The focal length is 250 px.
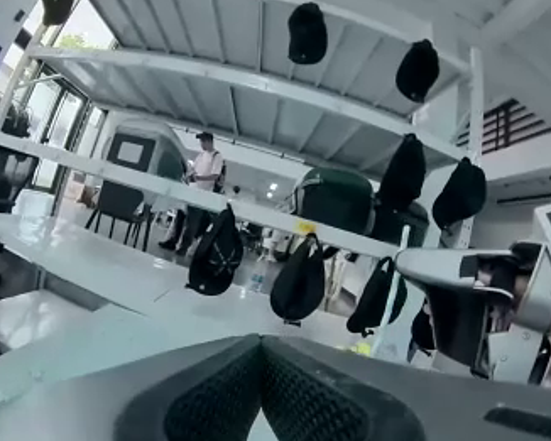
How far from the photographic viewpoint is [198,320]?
2.350ft

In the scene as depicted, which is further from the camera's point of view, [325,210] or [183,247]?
[183,247]

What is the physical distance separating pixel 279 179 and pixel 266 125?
420.2cm

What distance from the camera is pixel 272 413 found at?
0.319 ft

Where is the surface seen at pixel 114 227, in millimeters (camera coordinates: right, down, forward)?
(-1777, 82, 2497)

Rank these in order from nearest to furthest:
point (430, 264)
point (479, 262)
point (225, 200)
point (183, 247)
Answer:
point (479, 262) → point (430, 264) → point (225, 200) → point (183, 247)

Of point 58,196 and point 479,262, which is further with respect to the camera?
point 58,196

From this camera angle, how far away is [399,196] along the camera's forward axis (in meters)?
0.775

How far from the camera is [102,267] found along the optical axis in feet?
2.769

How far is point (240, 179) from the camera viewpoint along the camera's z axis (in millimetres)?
5309

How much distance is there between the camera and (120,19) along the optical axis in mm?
1020

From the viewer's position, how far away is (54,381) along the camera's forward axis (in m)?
0.263

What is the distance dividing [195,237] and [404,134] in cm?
295.5

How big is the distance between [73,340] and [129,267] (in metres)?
0.639

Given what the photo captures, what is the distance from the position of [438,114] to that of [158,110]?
5.250 feet

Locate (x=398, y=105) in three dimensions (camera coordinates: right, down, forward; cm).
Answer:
(71.6, -65.7, 133.9)

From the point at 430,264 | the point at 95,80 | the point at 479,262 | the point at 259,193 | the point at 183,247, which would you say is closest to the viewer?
the point at 479,262

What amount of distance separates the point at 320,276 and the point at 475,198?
0.586m

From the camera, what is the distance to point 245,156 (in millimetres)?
5350

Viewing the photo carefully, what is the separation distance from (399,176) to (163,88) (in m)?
1.005

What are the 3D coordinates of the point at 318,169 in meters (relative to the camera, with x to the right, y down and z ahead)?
(0.165, -0.192, 0.954)

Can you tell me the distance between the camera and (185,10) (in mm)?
951

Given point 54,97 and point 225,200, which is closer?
point 225,200
